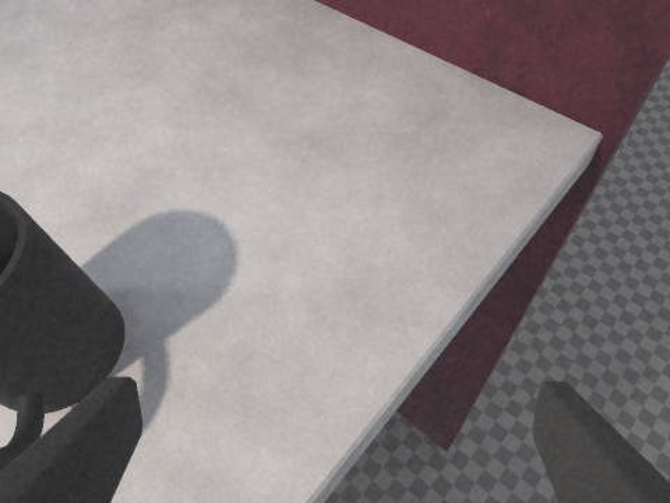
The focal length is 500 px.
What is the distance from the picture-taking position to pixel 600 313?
1.245 meters

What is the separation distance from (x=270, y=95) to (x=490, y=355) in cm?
44.3

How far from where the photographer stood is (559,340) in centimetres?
121.6

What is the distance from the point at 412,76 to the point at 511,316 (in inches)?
11.75

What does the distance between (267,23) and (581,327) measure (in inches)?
44.42

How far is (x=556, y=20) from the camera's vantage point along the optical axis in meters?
0.285

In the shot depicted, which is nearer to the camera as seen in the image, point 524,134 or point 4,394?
point 4,394

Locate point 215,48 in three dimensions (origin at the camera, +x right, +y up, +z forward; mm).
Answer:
(-91, 155, 388)

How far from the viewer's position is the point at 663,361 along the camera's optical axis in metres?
1.168

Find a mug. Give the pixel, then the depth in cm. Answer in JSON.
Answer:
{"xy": [9, 329], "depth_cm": 18.9}

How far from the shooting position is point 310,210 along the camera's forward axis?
0.296 m

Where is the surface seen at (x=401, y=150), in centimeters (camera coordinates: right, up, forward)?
(4.2, 6.4, 31.7)

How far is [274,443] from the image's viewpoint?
22.6cm

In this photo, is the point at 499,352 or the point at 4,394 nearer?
the point at 4,394

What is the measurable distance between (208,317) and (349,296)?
2.90 inches

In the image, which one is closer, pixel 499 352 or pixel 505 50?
pixel 505 50

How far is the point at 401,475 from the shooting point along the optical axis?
42.48 inches

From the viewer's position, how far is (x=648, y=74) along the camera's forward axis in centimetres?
27.0
